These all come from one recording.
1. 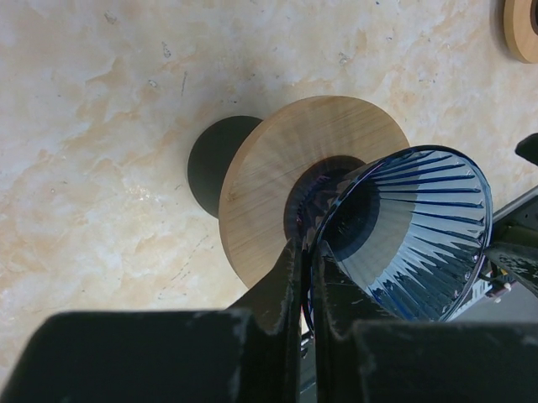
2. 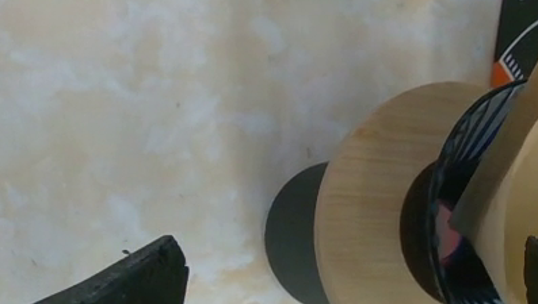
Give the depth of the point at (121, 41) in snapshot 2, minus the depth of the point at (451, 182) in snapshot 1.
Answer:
0.191 metres.
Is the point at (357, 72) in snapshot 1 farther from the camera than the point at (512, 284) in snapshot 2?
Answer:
Yes.
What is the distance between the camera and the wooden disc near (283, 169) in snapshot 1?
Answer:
0.173 metres.
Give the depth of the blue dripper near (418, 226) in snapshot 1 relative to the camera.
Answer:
0.178 metres.
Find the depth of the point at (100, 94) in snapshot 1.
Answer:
0.263 metres.
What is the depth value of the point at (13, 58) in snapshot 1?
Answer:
0.240 metres.
